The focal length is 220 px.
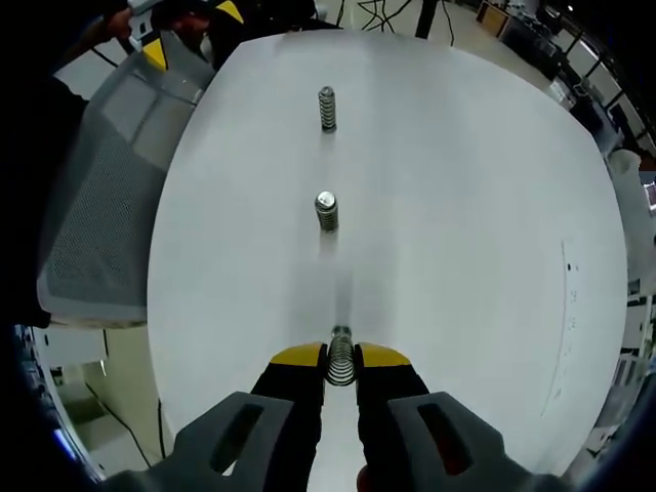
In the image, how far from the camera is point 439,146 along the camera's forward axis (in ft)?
0.70

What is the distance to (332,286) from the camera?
188 mm

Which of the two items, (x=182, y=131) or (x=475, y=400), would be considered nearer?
(x=475, y=400)

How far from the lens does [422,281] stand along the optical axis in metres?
0.19

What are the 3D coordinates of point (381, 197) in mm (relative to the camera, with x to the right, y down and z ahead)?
(44, -51, 201)

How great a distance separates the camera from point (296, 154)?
0.21 meters

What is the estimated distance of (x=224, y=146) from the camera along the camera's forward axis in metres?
0.22

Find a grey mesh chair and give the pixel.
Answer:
(114,174)

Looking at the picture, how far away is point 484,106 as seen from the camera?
0.756 feet

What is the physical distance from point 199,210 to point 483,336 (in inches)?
13.13

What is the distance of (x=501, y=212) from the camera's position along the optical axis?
19.8cm

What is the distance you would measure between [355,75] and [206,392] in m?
0.45

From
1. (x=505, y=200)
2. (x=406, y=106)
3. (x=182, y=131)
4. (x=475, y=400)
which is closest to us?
(x=475, y=400)

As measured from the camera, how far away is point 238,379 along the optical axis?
0.17 m

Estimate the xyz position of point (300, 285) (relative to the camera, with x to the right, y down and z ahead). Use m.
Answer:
(-0.031, 0.031, 0.188)

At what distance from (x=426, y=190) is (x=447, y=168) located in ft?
0.14

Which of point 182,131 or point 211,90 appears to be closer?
point 211,90

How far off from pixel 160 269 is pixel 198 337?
9.4cm
